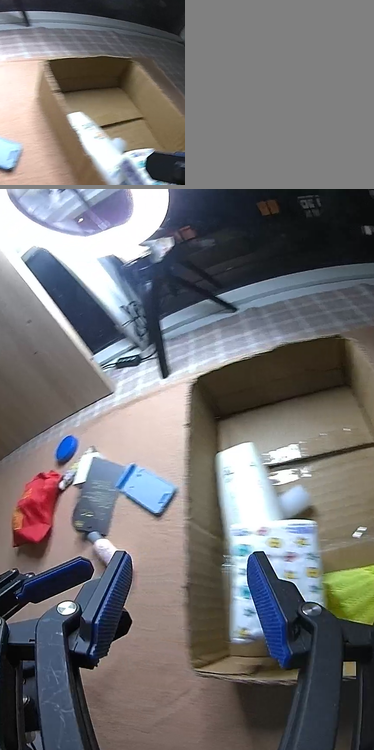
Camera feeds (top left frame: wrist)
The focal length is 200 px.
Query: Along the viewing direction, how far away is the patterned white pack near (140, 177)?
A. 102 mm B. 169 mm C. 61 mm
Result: B
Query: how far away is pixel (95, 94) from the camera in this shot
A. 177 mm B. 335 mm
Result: B
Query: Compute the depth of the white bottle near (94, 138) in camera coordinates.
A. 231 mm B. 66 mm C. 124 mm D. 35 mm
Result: A
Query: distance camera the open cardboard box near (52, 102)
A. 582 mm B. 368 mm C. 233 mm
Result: C
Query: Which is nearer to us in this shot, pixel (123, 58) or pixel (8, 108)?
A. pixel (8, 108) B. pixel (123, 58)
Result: A
